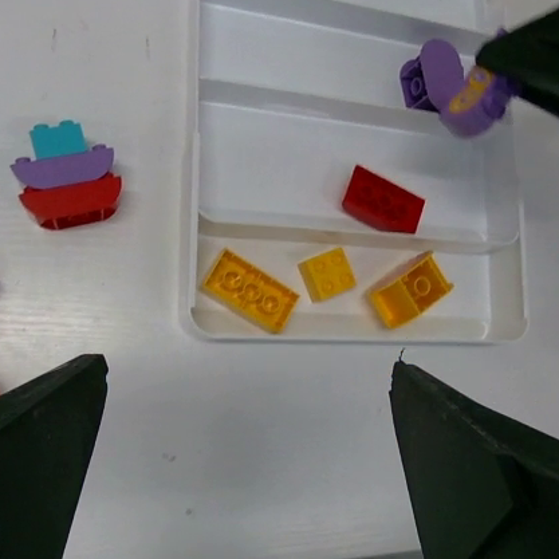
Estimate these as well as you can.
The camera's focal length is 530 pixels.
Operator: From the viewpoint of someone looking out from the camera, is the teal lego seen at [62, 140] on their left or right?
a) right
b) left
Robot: b) left
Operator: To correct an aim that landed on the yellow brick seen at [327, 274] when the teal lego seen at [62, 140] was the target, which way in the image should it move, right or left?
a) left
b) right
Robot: a) left
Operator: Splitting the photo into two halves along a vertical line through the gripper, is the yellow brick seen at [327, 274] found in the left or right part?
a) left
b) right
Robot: b) right
